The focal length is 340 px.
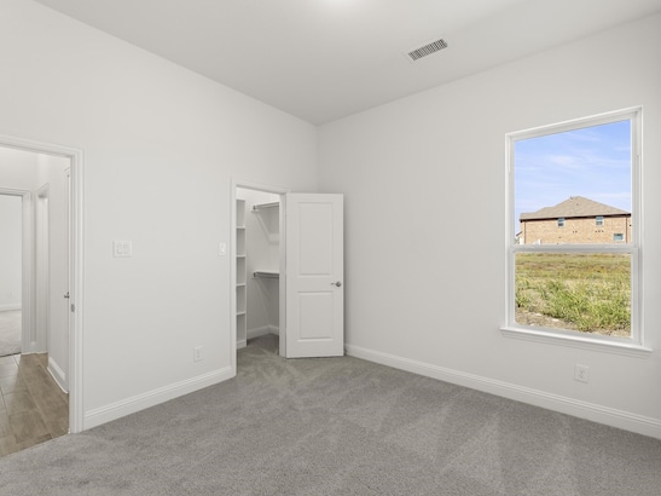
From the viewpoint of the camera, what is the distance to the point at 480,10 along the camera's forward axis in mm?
2379

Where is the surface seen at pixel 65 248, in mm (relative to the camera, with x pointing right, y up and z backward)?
(-2540, -7, -3197)

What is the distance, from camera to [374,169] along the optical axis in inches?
157

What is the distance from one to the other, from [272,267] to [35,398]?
3.09m

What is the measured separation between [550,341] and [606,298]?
53 cm

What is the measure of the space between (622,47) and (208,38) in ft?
10.2

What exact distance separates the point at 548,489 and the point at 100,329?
3.07 m

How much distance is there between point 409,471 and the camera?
202 centimetres

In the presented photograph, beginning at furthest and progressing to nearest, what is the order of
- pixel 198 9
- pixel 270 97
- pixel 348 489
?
pixel 270 97, pixel 198 9, pixel 348 489

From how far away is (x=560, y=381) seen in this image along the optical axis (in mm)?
2787

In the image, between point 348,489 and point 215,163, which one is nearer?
point 348,489

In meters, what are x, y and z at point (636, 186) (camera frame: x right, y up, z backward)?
(2.26, 0.45, -2.58)

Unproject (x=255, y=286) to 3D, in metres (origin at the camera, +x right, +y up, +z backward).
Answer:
(-1.15, -0.59, -5.19)

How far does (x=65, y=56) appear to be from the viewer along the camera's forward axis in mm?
2344

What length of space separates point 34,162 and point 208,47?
2981 mm

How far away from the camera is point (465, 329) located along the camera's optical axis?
3.29m

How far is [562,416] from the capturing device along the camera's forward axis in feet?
8.84

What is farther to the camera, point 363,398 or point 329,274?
point 329,274

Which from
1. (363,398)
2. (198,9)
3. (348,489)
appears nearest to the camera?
(348,489)

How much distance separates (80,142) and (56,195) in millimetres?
1371

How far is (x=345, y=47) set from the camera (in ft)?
9.17

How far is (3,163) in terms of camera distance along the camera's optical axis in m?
3.83

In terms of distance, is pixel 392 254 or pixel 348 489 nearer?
pixel 348 489
